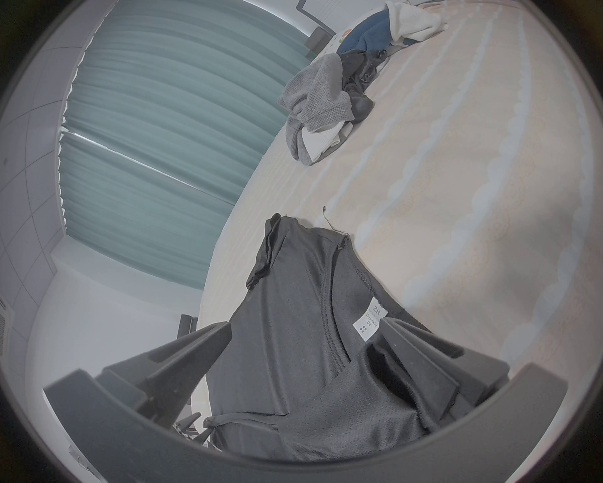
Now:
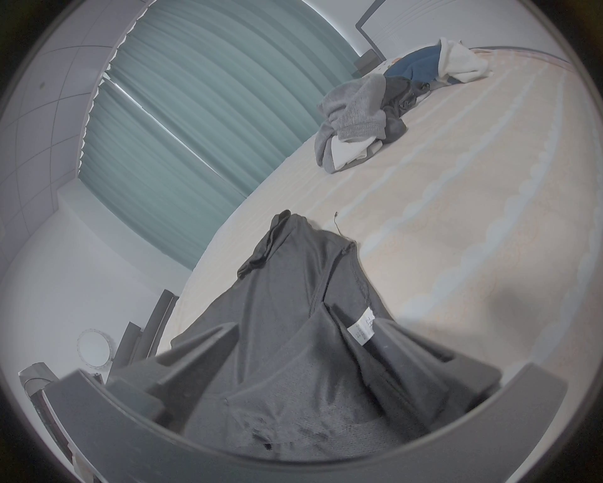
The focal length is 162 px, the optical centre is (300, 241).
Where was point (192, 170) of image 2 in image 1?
[175, 193]
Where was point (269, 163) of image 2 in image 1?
[247, 165]
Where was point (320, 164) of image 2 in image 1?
[297, 158]
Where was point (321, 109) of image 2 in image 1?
[283, 103]
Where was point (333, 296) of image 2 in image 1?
[339, 291]
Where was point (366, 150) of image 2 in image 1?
[338, 135]
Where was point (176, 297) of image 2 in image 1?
[195, 319]
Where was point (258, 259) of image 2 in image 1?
[262, 268]
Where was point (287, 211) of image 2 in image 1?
[277, 215]
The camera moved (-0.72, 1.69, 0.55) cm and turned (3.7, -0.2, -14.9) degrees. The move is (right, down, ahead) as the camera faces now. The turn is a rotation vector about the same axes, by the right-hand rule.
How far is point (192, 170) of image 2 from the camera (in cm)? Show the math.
Match in image 1: (175, 193)
Lens distortion: too large to triangulate
Estimated depth ≈ 139.0 cm
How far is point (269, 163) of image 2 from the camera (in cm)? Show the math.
Match in image 1: (247, 165)
Lens distortion: too large to triangulate
Estimated depth ≈ 141.0 cm
